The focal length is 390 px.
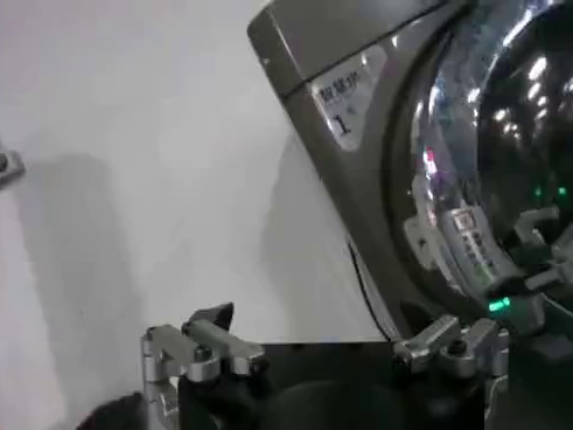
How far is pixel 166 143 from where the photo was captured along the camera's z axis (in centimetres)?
149.2

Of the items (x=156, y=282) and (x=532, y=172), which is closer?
(x=532, y=172)

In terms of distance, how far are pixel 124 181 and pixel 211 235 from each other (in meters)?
0.397

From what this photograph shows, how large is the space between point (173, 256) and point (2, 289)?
0.701 meters

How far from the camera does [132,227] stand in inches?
59.34

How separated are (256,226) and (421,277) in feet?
3.096

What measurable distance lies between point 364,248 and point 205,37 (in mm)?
1204

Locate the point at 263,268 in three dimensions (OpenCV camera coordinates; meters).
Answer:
(-0.087, 0.202, 1.469)

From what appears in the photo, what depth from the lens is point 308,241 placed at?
1455 millimetres

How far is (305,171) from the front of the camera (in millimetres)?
1455

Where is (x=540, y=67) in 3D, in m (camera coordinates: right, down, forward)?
(0.378, -0.219, 0.554)

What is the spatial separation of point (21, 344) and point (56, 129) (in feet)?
2.814

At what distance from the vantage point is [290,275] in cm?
146.1

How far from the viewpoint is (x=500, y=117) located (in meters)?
0.566

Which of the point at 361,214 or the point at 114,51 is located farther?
the point at 114,51

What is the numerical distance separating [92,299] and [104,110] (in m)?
0.733

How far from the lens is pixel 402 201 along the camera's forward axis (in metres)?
0.593

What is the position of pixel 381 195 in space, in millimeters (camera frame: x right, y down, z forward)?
(147, -30, 592)

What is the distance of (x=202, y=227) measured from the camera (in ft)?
4.876

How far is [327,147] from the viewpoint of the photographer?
602 millimetres

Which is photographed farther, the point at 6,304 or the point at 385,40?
the point at 6,304
